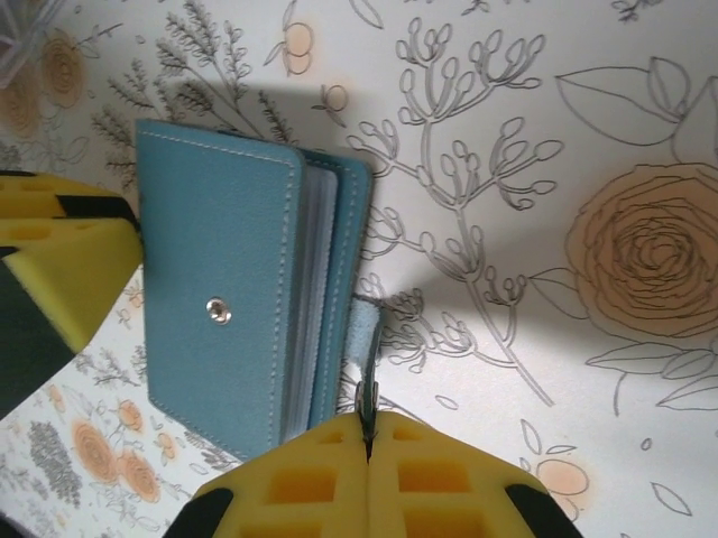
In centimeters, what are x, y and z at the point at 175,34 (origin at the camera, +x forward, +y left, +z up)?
(14.4, 6.2, 7.8)

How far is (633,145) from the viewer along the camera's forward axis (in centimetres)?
9.2

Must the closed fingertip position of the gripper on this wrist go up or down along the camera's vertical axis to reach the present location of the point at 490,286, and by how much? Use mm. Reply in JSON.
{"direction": "up", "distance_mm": 31}

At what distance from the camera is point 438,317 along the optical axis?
124 millimetres

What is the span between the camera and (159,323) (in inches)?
5.94

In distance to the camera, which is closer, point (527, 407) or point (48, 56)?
point (527, 407)

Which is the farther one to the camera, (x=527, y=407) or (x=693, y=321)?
(x=527, y=407)

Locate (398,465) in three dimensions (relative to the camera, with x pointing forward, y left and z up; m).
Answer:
(0.069, -0.006, -0.031)

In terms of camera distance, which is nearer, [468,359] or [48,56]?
[468,359]

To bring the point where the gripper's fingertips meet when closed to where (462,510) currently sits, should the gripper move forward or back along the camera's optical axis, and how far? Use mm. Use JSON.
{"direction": "back", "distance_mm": 36}

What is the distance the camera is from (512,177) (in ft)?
0.345

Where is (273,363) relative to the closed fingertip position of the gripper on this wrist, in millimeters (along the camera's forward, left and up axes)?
(34, 27, 8)

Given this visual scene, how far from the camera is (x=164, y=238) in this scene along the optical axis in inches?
5.30

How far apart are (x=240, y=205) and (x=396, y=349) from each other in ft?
0.202

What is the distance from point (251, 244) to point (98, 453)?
211 mm

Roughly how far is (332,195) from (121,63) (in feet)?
0.354

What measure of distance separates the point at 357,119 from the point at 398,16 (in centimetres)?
2.7

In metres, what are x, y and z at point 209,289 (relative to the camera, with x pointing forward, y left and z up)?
(0.132, 0.046, -0.006)

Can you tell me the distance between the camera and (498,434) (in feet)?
0.405

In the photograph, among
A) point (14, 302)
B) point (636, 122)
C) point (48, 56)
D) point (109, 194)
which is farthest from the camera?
point (48, 56)

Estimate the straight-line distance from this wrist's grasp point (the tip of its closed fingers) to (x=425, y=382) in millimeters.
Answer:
42

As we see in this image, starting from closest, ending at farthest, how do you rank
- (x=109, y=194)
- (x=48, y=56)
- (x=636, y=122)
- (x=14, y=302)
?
(x=636, y=122) < (x=14, y=302) < (x=109, y=194) < (x=48, y=56)

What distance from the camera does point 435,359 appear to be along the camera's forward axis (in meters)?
0.127

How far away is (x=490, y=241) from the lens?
0.365 feet

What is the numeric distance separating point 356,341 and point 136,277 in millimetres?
109

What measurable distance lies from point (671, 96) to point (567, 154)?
21 mm

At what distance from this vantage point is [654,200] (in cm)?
9.2
